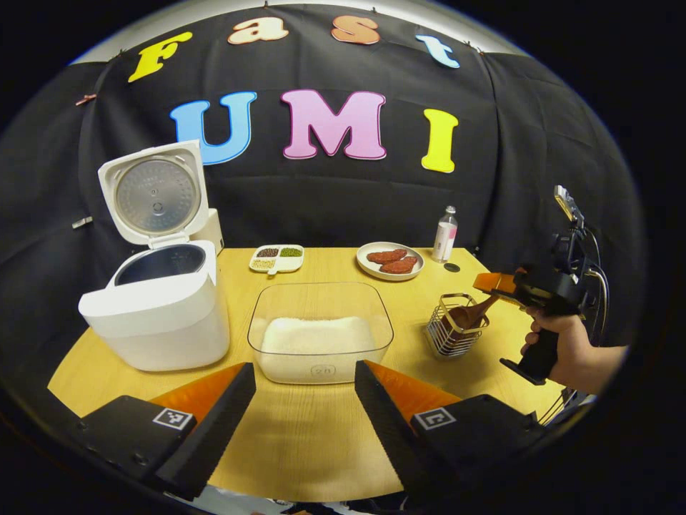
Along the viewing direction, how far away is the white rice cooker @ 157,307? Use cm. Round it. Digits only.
20
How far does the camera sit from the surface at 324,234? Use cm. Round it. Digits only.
81
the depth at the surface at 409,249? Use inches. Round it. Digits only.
28
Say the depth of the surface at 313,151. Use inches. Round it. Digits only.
26
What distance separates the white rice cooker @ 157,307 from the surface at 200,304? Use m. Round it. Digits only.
0.06
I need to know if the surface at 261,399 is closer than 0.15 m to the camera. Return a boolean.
false
